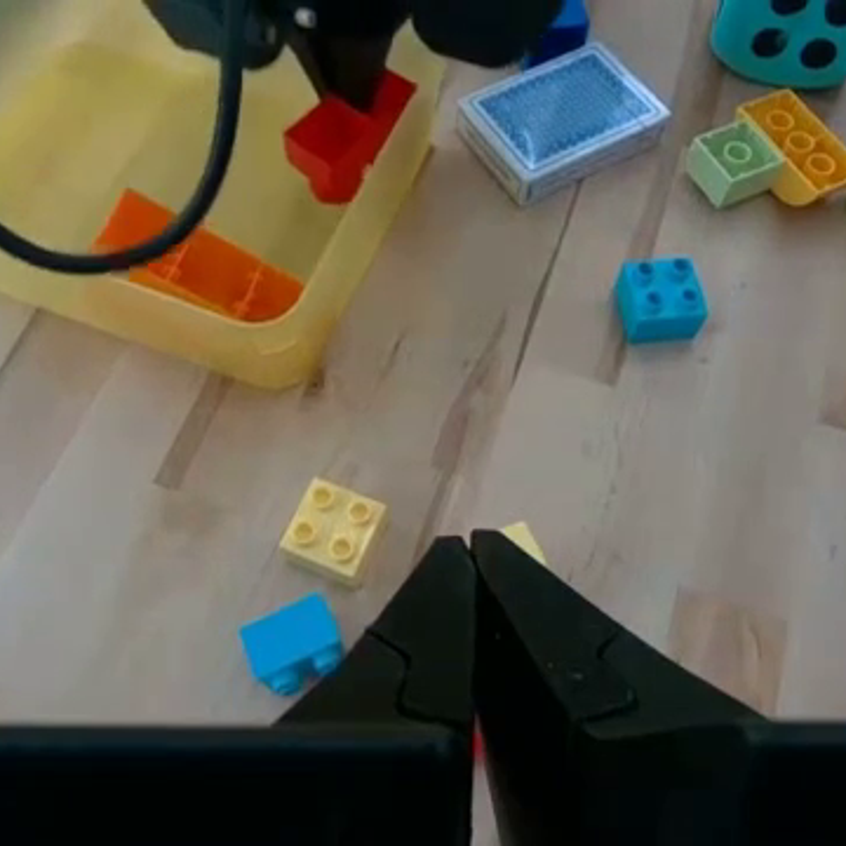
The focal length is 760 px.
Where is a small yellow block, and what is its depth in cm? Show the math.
Pixel: (337, 518)
Endpoints: (317, 569), (350, 491)
Size in pixels = √((350 - 317)² + (569 - 491)²) = 85 px
True size ≈ 3.3 cm
Distance from the camera = focal length × true size / size in pixels = 760 × 3.3 / 85 = 29.5 cm
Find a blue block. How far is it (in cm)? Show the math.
Pixel: (290, 642)
Endpoints: (251, 668), (336, 628)
Size in pixels = √((336 - 251)² + (668 - 628)²) = 94 px
True size ≈ 3.2 cm
Distance from the camera = focal length × true size / size in pixels = 760 × 3.2 / 94 = 25.9 cm
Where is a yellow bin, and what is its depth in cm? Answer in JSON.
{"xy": [81, 102], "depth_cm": 42.3}
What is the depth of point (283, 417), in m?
0.338
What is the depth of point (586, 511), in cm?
31.7
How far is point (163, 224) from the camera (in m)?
0.315
